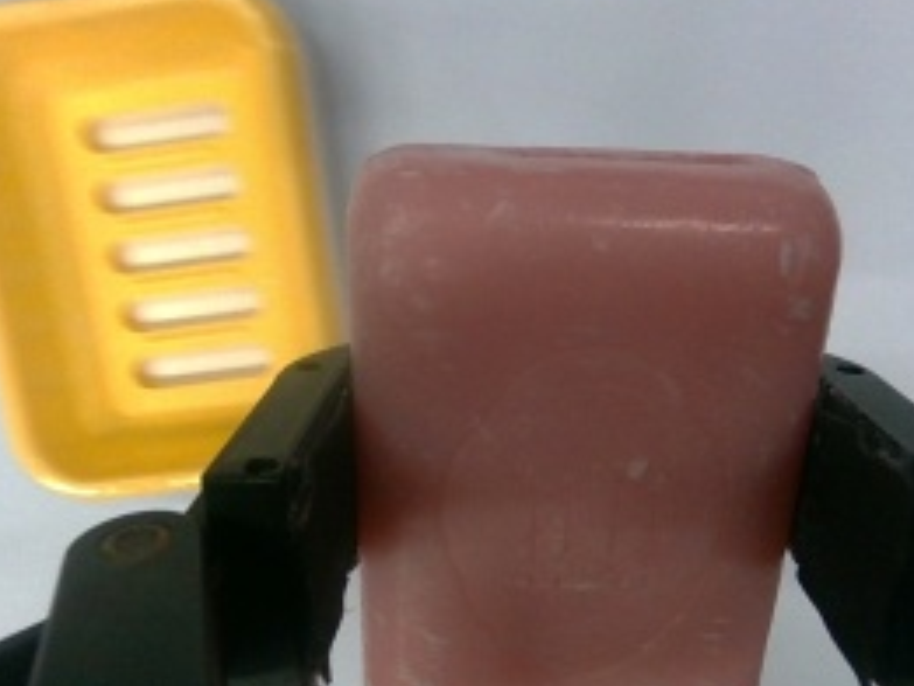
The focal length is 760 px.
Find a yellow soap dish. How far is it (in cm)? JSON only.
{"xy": [120, 99], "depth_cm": 21.1}
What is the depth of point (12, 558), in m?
0.252
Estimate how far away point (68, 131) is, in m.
0.212
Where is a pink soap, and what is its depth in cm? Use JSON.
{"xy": [593, 288], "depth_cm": 6.8}
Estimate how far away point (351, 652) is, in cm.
25.6
